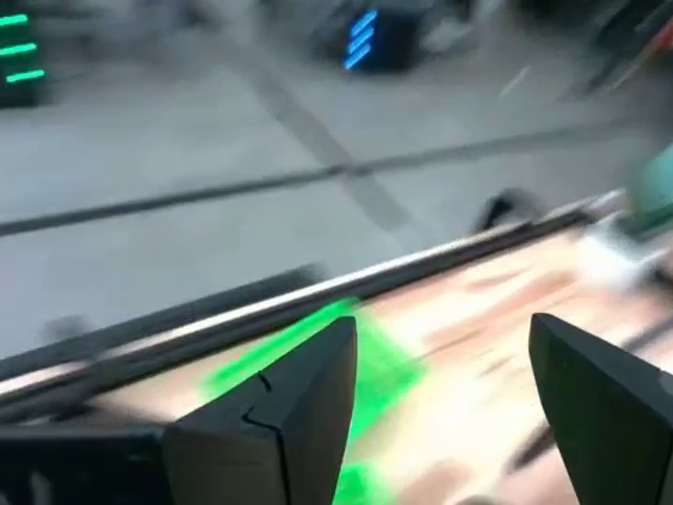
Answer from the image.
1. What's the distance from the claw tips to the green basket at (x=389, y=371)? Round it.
Looks like 34 cm.
